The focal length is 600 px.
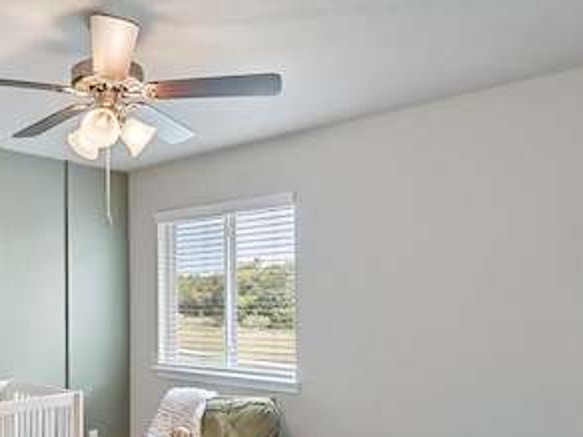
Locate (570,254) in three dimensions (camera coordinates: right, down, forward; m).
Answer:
(1.19, 0.18, 3.00)

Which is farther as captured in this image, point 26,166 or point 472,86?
point 26,166

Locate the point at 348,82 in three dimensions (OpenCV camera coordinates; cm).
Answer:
(23, -62, 303)

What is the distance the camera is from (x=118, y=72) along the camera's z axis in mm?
2039

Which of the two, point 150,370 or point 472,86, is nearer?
point 472,86

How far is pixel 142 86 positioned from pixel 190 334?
100 inches

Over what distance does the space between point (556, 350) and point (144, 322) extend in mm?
2736

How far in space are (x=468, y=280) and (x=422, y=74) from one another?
1.03m

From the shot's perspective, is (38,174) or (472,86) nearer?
(472,86)

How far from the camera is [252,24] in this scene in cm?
232

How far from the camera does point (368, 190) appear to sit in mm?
3552

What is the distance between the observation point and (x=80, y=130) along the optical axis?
211cm

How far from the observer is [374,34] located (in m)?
2.53

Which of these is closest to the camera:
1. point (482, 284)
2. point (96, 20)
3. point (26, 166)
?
point (96, 20)

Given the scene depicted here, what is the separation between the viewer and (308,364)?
364 centimetres

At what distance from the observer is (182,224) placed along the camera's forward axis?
437cm

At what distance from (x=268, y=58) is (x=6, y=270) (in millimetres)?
2299

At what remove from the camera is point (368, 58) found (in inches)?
109

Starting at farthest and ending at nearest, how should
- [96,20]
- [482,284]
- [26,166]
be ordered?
[26,166], [482,284], [96,20]

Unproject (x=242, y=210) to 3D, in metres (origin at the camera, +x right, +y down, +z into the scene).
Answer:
(-0.35, -0.05, 4.03)

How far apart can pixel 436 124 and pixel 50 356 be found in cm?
285

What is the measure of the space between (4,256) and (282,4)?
257cm

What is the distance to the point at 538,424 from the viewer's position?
2989mm
